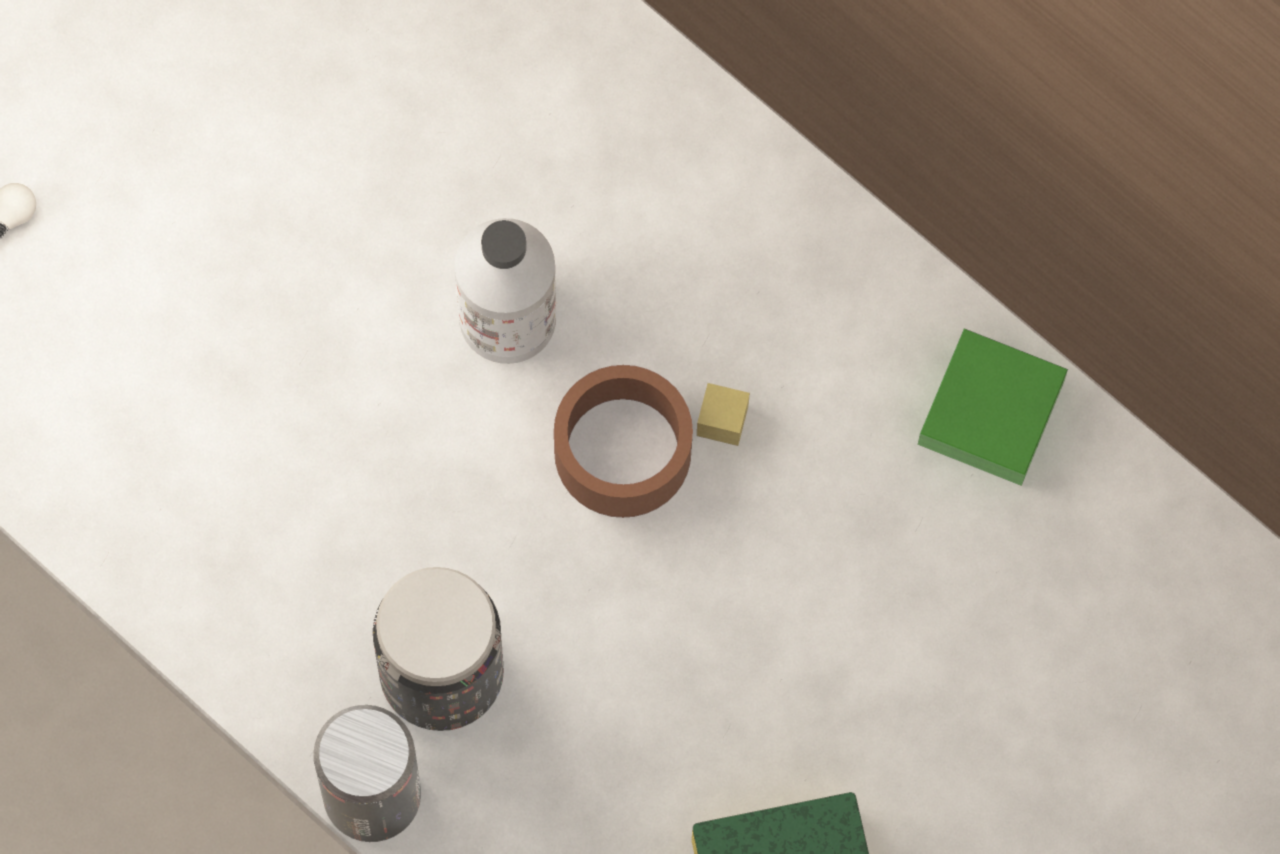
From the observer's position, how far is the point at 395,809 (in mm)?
3088

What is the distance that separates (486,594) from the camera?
3.08m

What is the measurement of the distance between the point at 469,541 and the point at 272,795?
0.91 metres

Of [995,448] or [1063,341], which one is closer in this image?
[995,448]

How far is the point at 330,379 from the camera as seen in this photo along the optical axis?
3.26m

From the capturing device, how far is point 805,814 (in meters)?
3.13

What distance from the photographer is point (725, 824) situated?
3.12 m

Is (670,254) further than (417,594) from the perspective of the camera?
Yes

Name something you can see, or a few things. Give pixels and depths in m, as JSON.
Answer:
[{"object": "bottle", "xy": [506, 290], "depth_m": 3.148}, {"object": "jar", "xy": [438, 649], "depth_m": 3.069}]

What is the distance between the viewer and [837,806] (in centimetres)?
312.8

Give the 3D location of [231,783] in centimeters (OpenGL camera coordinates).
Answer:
(-35.4, -30.9, -407.8)

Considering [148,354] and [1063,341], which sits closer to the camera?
[148,354]

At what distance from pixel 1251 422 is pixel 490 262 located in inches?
29.88

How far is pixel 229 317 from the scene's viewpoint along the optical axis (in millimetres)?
3271

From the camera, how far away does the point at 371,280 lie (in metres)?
3.28

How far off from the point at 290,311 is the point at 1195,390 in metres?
0.78

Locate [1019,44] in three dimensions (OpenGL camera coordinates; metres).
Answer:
(0.272, 0.274, -3.372)

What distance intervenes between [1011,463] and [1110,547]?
3.56 inches
